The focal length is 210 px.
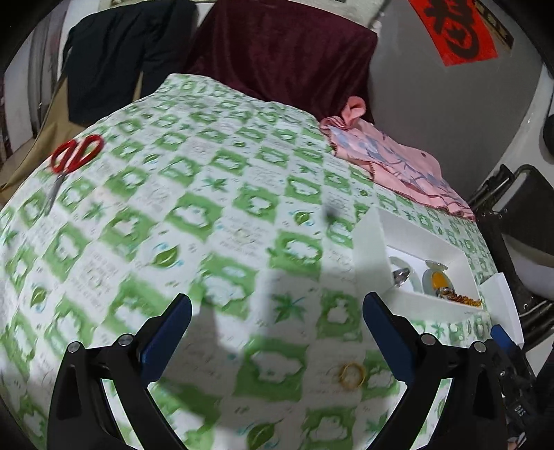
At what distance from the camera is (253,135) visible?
0.991ft

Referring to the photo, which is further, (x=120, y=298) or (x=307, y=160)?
(x=307, y=160)

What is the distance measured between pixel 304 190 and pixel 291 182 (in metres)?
0.018

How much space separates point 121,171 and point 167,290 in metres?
0.151

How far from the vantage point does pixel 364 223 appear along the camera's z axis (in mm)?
203

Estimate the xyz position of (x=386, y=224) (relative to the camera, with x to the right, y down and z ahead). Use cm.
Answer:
(11.7, -1.2, 20.9)

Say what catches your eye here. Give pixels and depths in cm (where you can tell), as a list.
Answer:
- gold ring (351,374)
- box (367,249): 18.4 cm

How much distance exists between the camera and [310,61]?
0.363 meters

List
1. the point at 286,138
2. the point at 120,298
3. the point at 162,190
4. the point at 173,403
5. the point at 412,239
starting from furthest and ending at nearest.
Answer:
1. the point at 286,138
2. the point at 412,239
3. the point at 162,190
4. the point at 120,298
5. the point at 173,403

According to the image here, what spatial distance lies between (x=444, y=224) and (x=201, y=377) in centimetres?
47.1

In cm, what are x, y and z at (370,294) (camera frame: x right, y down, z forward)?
(4.9, 3.1, 10.3)

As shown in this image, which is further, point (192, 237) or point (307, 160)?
point (307, 160)

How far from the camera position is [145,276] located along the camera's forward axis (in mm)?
127

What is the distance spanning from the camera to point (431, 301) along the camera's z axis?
0.144 meters

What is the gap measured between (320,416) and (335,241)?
0.521 ft

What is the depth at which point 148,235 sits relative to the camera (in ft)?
0.479

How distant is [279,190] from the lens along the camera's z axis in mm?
231

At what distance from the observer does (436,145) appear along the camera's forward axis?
0.596 metres
